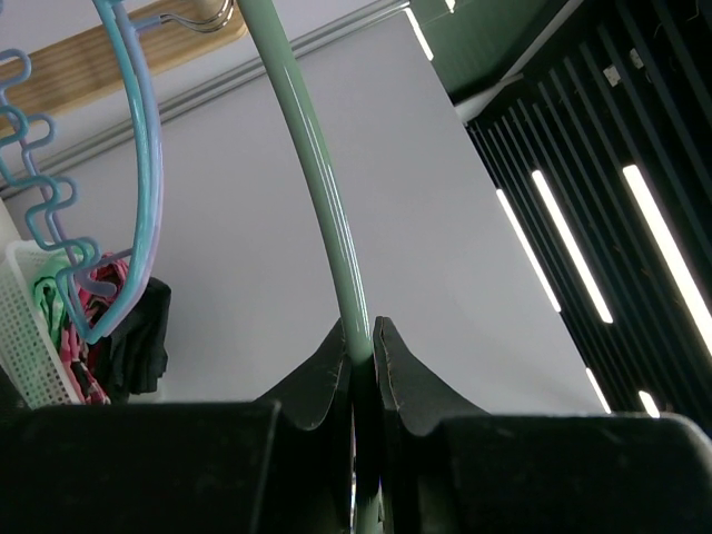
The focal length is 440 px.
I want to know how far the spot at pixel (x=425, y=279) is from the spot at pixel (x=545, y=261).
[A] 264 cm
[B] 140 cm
[A]
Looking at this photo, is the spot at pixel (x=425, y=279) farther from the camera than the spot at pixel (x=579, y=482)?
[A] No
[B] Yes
[B]
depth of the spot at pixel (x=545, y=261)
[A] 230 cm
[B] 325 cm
[B]
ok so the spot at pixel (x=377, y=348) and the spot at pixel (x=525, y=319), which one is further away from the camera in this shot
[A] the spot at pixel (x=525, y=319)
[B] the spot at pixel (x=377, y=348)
[A]
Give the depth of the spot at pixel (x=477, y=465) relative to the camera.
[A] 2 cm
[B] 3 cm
[B]
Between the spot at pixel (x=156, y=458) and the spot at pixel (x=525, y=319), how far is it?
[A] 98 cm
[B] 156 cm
[A]
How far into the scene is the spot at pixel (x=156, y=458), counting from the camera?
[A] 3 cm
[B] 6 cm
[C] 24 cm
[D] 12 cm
[A]
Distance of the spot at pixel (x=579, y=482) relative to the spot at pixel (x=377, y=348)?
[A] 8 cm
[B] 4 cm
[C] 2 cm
[A]
